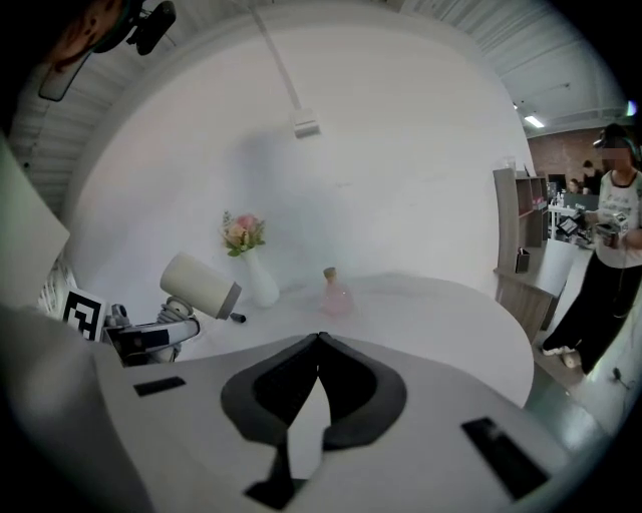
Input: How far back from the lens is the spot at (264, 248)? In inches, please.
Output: Approx. 21.4 inches.
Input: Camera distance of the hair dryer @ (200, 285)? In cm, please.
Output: Approx. 18.2 centimetres.
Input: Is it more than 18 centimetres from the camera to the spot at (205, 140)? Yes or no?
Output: Yes.
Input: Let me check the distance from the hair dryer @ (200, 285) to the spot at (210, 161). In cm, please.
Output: Approx. 55.0 centimetres.
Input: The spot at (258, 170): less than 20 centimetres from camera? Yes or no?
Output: No.
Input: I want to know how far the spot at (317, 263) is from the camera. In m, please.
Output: Approx. 0.563 metres.
